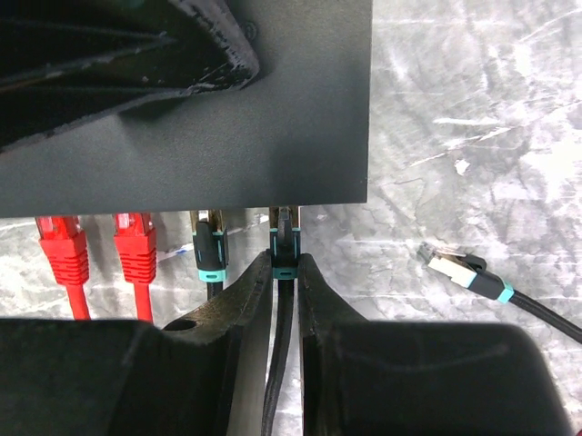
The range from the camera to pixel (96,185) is 11.9 cm.
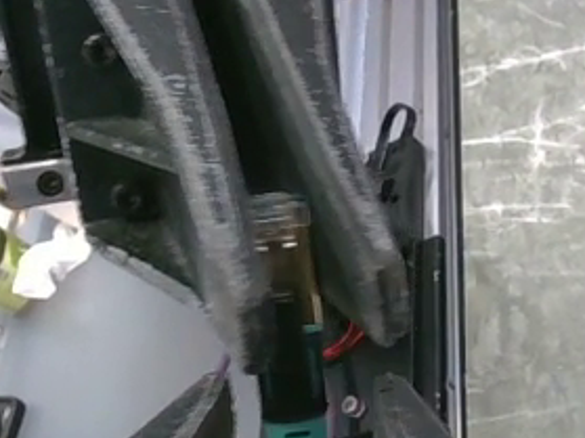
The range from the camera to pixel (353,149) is 12.5 cm.
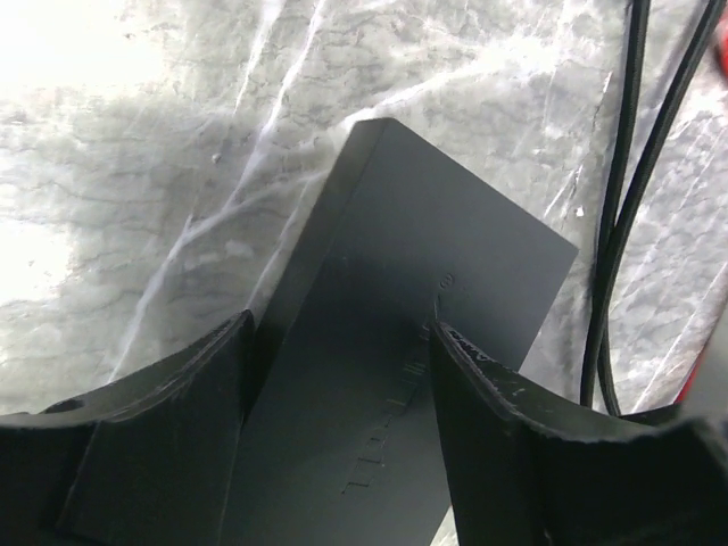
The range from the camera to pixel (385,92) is 15.2 cm.
